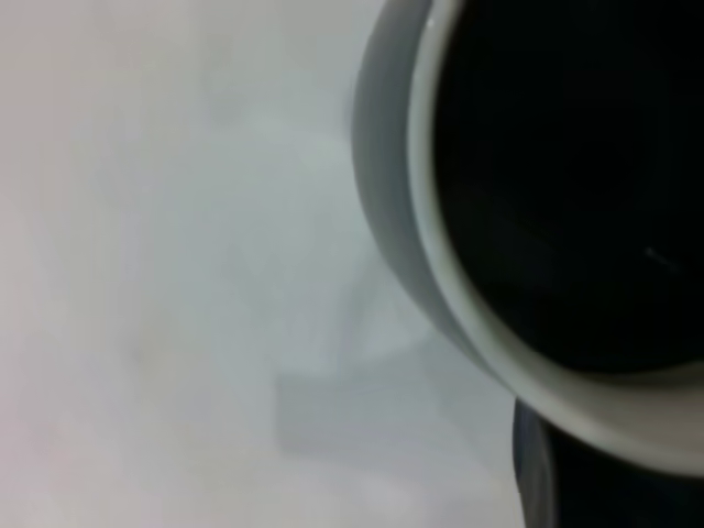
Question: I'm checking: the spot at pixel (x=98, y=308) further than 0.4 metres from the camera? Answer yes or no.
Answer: no

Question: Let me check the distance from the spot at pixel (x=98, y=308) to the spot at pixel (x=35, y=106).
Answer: 0.056 metres

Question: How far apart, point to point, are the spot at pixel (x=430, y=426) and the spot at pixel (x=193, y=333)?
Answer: 0.074 metres

